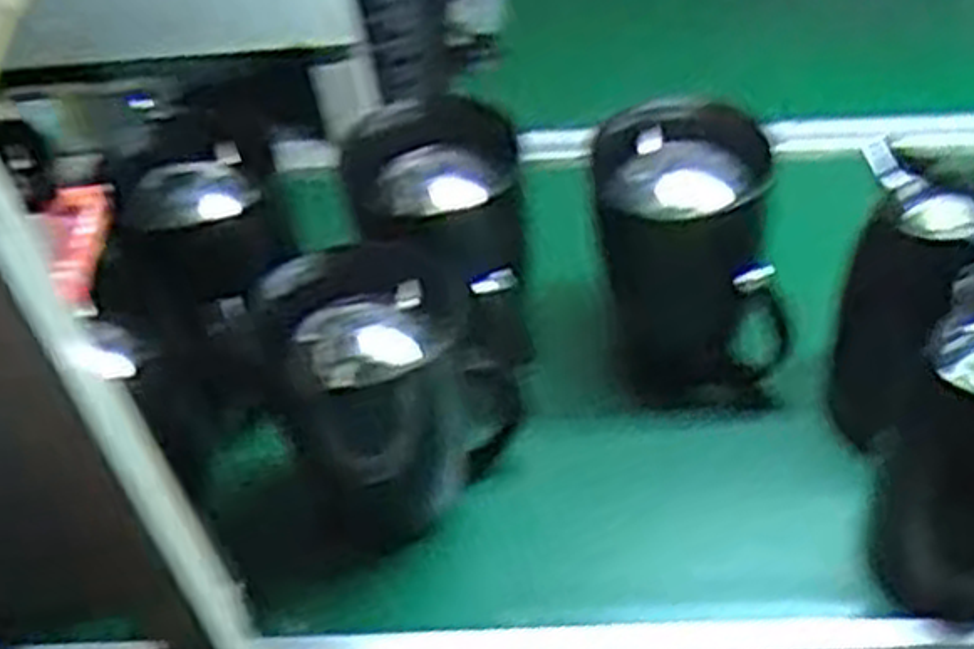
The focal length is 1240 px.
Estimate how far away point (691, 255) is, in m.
0.83
